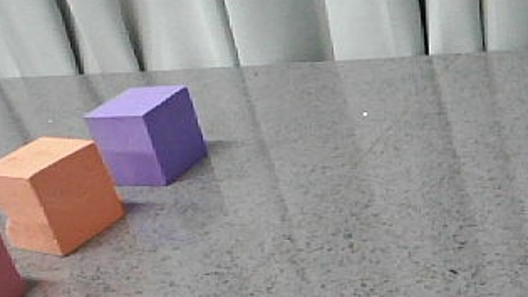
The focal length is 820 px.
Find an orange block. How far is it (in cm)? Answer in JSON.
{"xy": [54, 192], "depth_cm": 55.8}
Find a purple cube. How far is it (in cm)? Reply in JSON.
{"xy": [148, 136], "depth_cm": 62.3}
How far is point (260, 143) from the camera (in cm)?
67.9
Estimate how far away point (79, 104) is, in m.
0.885
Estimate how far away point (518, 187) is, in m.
0.521
